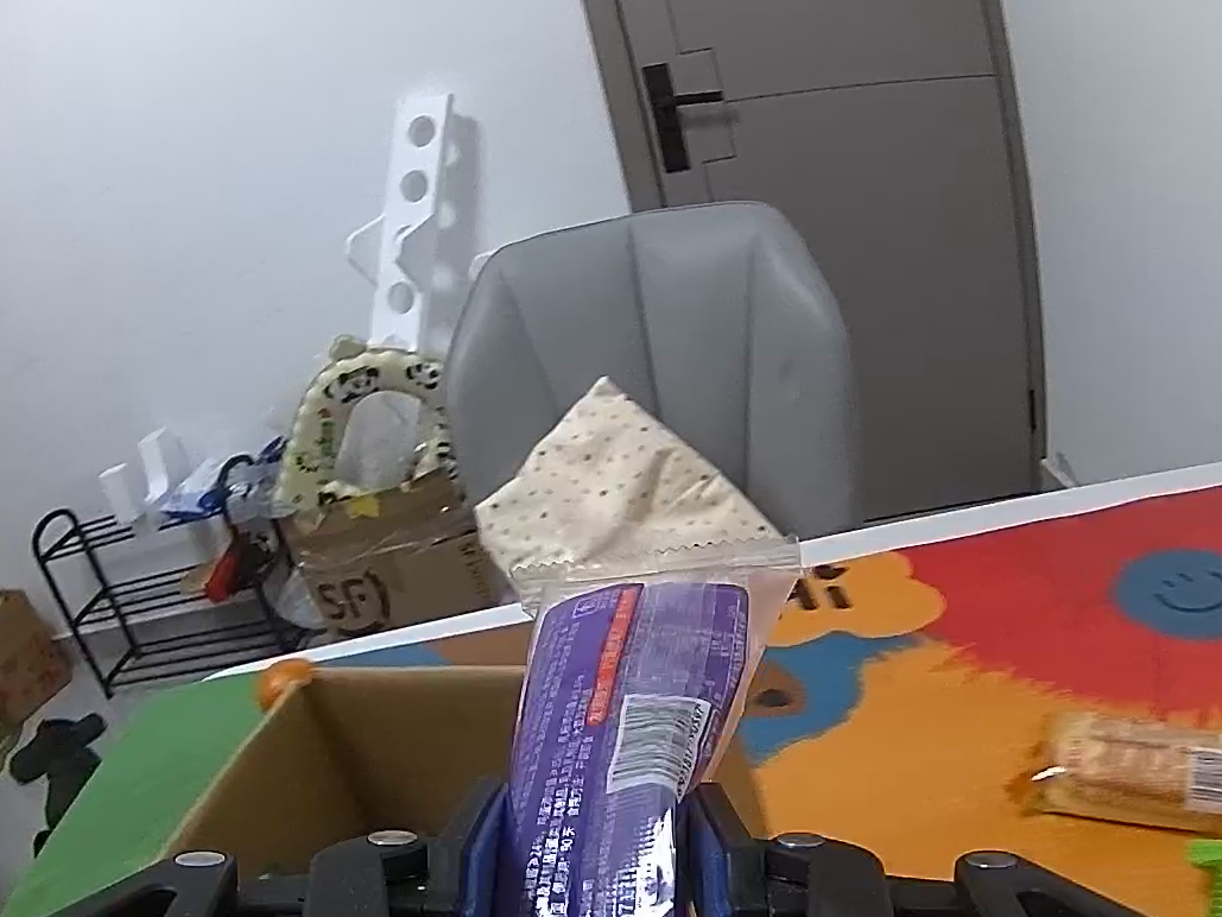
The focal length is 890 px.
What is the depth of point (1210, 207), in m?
0.992
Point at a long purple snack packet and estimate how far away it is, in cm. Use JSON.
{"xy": [633, 744], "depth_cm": 13.2}
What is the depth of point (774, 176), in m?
1.671
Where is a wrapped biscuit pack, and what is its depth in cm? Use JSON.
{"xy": [1150, 761], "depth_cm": 27.6}
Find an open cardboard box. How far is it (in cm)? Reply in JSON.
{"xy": [342, 744], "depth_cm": 31.4}
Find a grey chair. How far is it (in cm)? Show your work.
Pixel: (698, 328)
Edge pixels: (444, 386), (851, 367)
Size in pixels = sqrt((851 - 444)^2 + (386 - 367)^2) = 407 px
Real size ≈ 45.1 cm
Depth = focal length * real size / size in pixels = 890 * 45.1 / 407 = 98.6 cm
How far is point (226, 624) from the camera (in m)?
2.092
